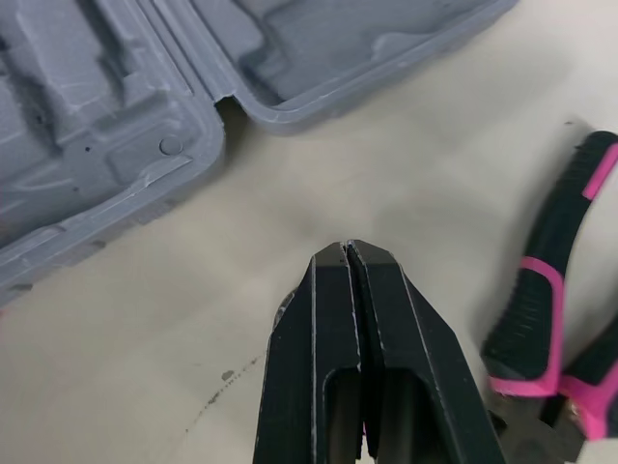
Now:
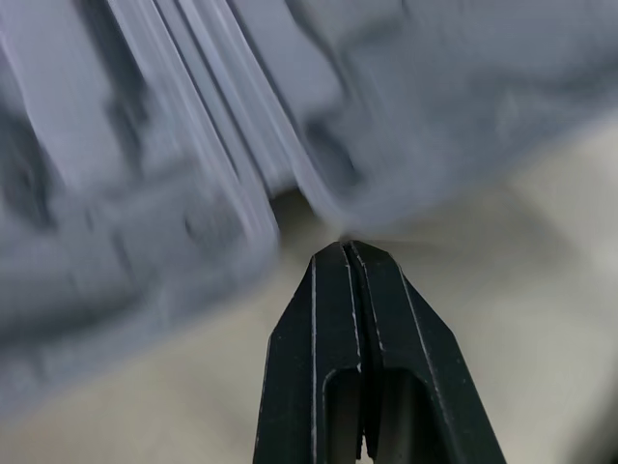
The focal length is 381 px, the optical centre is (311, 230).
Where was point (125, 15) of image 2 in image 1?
[112, 17]
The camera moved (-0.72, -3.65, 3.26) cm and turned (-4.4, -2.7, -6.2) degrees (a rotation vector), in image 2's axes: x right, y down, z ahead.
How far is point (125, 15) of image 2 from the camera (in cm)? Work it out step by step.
Same point in image 1: (112, 17)
Lens distortion: small
Corrected for the turn = (112, 17) rotated by (4.4, 2.7, 6.2) degrees = (151, -38)
Shift in y = -38 - 15 = -53 px
Pixels from centre = -38 - 230 = -268 px
Depth = (focal length × move down - pixels from centre × move ahead) / shift = (381 × (-3.65) - (-268) × 3.26) / (-53) = (-1390.65 - (-873.68)) / (-53) = -516.97 / (-53) = 9.8 cm
